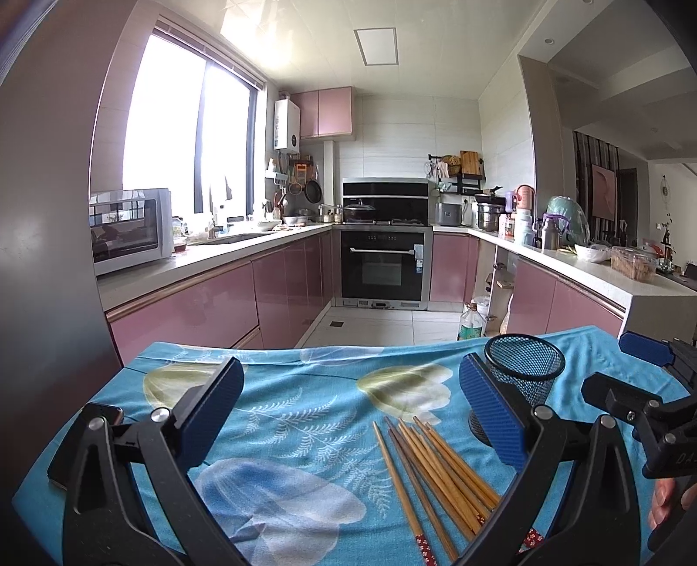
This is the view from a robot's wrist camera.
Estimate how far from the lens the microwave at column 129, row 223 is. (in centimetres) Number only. 61.6
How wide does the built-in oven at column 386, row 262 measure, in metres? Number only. 0.828
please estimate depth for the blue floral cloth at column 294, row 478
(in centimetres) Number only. 19.0
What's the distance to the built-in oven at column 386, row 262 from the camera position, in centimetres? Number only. 243.7
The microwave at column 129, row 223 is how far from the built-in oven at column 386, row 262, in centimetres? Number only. 208.8
